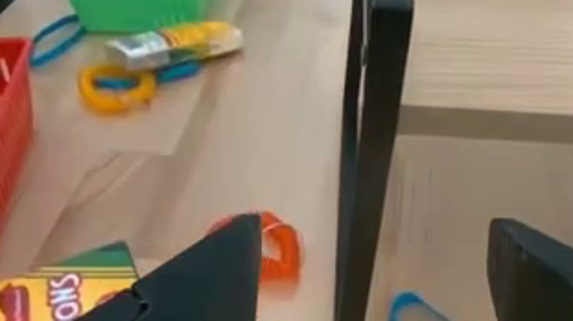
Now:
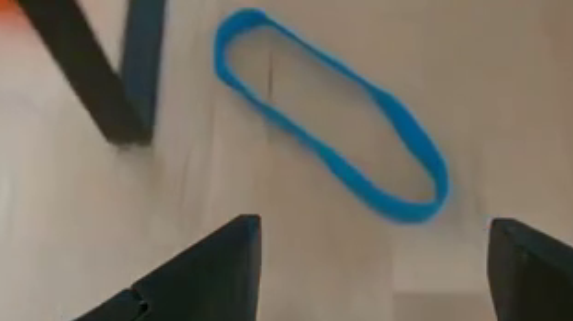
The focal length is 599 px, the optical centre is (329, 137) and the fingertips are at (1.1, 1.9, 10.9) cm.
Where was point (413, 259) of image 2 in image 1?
out of view
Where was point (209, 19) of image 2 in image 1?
[383, 296]
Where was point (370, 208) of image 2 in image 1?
out of view
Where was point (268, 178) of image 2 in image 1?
out of view
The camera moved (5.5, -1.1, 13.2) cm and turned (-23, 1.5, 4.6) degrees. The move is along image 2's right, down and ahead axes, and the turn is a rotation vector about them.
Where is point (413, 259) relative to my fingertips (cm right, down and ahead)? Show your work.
Same point in image 1: out of view, so can't triangulate
Depth ≈ 14.3 cm
Right of the camera = (x − centre x) × depth / focal length = (413 − 329) × 14.3 / 599 = 2.0 cm
Down from the camera = (y − centre y) × depth / focal length = (259 − 137) × 14.3 / 599 = 2.9 cm
From the fingertips = (right, down, depth) − fingertips = (2.0, 2.9, 14.3) − (1.1, 1.9, 10.9) = (0.9, 1.0, 3.4) cm
Would closing now pinch that exact spot? no
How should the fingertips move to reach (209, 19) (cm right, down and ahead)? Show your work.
Same point in image 1: (383, 296)
Lens distortion: small
With the camera's turn undone = (383, 296) rotated by (23, -1.5, -4.6) degrees = (369, 47)
Parallax in x = 369 − 209 = 160 px
Pixels from centre = 369 − 329 = 40 px
Depth = (focal length × move right − pixels from centre × move ahead) / parallax = (599 × 5.5 − 40 × 13.2) / 160 = (3294.5 − 528) / 160 = 2766.5 / 160 = 17.3 cm
Right of the camera = (x − centre x) × depth / focal length = (209 − 329) × 17.3 / 599 = -3.5 cm
Down from the camera = (y − centre y) × depth / focal length = (19 − 137) × 17.3 / 599 = -3.4 cm
From the fingertips = (right, down, depth) − fingertips = (-3.5, -3.4, 17.3) − (1.1, 1.9, 10.9) = (-4.6, -5.3, 6.4) cm
Would closing now pinch that exact spot? no
